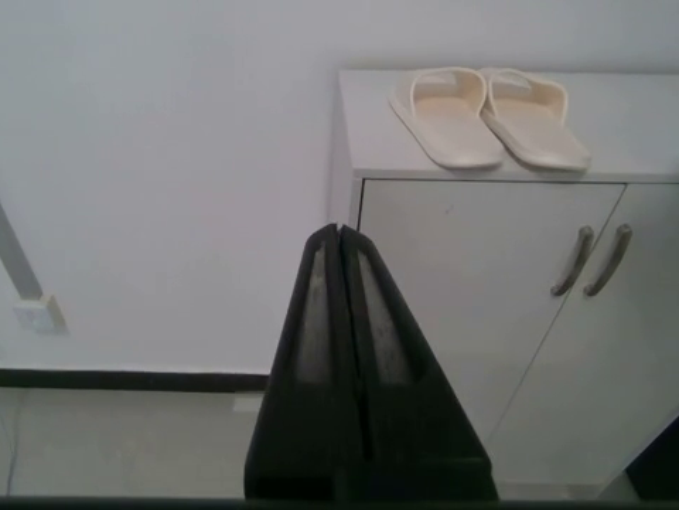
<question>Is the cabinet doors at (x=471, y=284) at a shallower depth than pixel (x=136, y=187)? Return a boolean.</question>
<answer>true</answer>
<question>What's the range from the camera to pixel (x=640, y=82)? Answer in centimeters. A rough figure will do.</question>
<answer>64 cm</answer>
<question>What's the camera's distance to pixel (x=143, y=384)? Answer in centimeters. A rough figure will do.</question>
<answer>96 cm</answer>
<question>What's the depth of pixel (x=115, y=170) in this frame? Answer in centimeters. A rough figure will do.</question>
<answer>66 cm</answer>
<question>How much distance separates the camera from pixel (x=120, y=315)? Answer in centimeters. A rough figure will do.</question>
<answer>85 cm</answer>
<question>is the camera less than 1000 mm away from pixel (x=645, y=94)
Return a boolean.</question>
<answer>true</answer>
